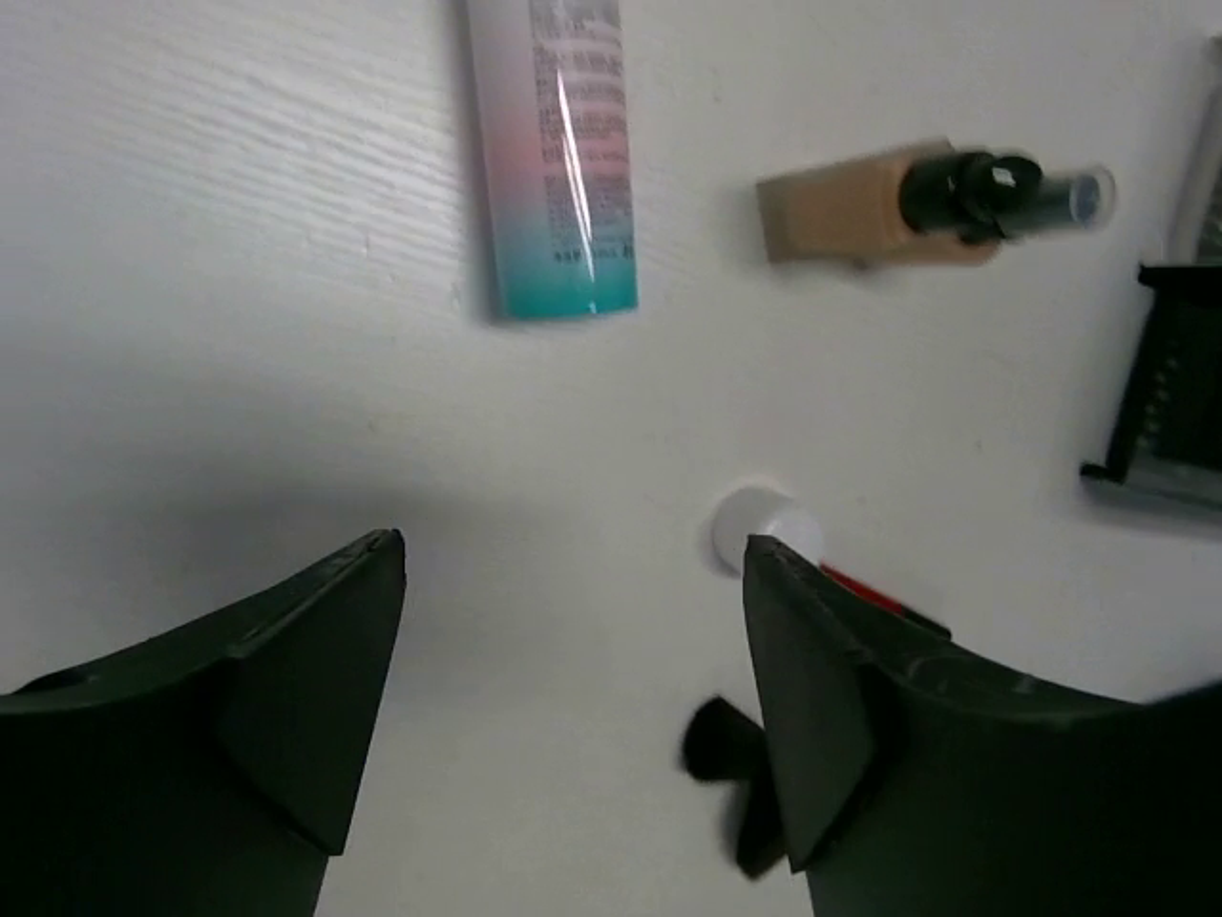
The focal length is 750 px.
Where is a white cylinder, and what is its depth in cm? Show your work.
Position in the image: (757, 511)
Opposite edges: (714, 536), (816, 521)
Apparent span = √((816 - 714)² + (536 - 521)²) = 103 px
Physical span ≈ 4.1 cm
Depth = focal length × physical span / apparent span = 750 × 4.1 / 103 = 29.9 cm
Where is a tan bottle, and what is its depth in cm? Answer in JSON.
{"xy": [833, 211], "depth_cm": 24.9}
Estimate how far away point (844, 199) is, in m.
0.242
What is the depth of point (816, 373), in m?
0.312
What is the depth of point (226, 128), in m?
0.219
